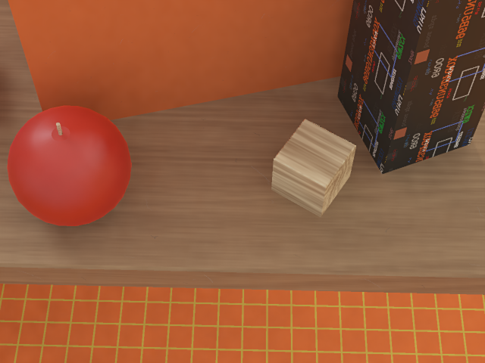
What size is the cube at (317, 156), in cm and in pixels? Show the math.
Real span ≈ 5.5 cm
Edge pixels: (292, 201), (331, 132)
Span in the image = √((331 − 292)² + (201 − 132)²) = 79 px
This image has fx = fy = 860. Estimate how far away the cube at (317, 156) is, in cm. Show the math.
Distance from the camera = focal length × real span / span in the image = 860 × 5.5 / 79 = 59.9 cm
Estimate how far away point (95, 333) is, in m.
1.384
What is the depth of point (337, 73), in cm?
65.9
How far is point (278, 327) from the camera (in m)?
1.392
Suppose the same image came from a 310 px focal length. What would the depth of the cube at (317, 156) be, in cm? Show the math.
Distance from the camera = focal length × real span / span in the image = 310 × 5.5 / 79 = 21.6 cm
